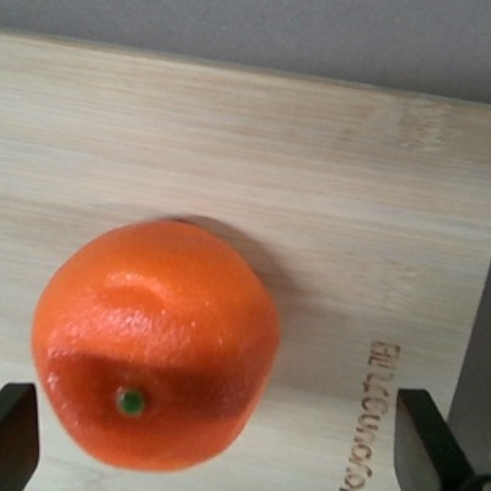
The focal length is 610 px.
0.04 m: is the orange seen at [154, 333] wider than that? Yes.
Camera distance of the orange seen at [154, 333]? It's about 0.166 m away.
